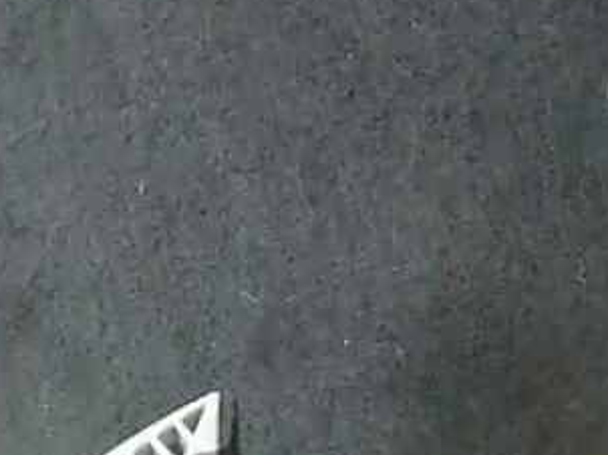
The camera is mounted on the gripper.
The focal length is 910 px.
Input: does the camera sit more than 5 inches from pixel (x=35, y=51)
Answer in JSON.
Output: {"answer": true}
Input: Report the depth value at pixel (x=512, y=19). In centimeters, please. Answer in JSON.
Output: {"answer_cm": 16.6}
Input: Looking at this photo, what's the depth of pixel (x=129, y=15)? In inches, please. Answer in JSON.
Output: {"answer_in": 7.8}
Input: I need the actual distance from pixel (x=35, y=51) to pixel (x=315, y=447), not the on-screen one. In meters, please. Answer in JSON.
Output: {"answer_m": 0.111}
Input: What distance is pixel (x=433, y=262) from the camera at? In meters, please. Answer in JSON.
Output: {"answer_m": 0.159}
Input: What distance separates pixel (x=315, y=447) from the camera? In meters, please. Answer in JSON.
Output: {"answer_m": 0.159}
